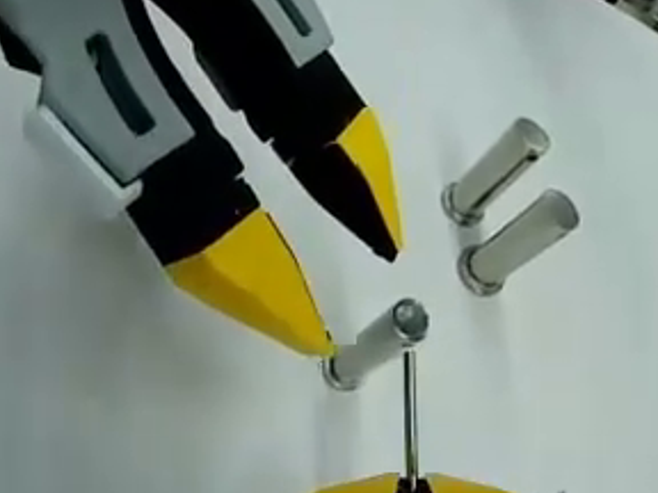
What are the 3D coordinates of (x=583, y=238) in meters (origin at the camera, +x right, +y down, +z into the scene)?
(0.155, -0.006, 0.268)

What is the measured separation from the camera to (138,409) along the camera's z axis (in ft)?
0.521

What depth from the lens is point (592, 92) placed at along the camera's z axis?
0.359 meters

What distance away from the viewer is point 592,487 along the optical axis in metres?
0.193

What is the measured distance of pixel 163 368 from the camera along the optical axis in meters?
0.168

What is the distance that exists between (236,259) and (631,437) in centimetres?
23.4

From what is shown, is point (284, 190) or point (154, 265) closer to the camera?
point (154, 265)

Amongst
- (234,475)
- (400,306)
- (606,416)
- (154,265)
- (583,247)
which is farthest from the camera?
(583,247)

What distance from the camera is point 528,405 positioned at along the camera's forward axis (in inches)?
8.05

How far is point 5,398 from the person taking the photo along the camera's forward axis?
143 millimetres

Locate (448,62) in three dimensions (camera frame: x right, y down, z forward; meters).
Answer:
(0.079, -0.126, 0.306)

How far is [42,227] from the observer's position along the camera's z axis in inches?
6.97

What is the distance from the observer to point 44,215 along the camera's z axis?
0.588ft

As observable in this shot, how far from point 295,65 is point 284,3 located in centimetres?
2.0

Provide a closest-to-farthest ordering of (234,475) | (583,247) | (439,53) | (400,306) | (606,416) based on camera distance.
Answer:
(400,306), (234,475), (606,416), (583,247), (439,53)

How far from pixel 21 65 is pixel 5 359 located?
11.1cm

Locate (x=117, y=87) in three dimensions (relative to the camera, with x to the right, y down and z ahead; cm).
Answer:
(-4.8, -3.5, 9.7)

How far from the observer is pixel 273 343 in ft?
0.608

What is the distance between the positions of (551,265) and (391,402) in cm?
12.7

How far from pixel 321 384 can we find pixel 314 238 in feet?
0.210

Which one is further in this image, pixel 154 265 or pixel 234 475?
pixel 154 265

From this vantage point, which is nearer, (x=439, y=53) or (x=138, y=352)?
(x=138, y=352)
